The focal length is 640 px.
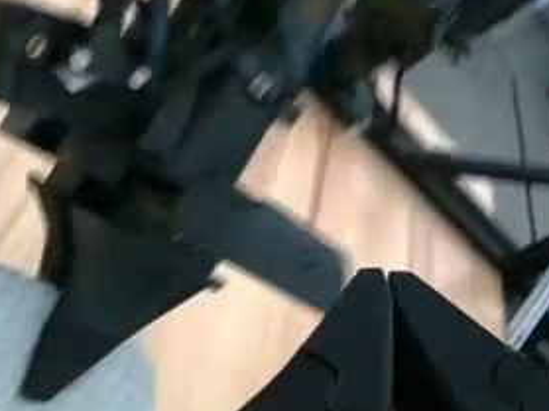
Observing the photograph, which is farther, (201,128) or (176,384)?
(176,384)

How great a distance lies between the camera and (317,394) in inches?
2.56

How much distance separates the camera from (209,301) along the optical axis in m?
0.44

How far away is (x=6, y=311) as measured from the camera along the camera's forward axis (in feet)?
0.79

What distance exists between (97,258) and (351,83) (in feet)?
1.62

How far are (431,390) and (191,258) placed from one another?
0.18 metres

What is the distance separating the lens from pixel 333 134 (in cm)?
67.4

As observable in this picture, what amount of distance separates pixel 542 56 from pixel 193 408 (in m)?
5.67

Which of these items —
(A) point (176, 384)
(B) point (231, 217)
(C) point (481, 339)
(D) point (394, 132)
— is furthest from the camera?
(D) point (394, 132)

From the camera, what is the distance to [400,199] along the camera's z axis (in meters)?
0.71

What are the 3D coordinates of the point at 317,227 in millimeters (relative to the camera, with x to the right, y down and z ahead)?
(40, 19, 573)

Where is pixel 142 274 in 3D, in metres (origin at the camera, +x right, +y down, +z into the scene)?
(-0.047, 0.025, 0.237)

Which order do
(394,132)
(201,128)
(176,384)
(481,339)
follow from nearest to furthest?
(481,339)
(201,128)
(176,384)
(394,132)

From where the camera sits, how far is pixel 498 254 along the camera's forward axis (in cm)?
81.2

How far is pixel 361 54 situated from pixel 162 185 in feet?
1.57

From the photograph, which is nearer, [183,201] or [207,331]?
[183,201]

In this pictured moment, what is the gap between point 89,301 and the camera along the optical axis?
23.4 cm

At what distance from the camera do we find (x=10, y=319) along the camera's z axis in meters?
0.24

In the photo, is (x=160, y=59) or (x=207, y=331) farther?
(x=207, y=331)

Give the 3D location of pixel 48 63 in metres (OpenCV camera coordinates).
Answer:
(-0.066, -0.042, 0.193)

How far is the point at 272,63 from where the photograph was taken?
232mm

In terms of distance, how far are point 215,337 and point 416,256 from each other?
32.2cm

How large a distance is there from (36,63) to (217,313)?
0.902 ft
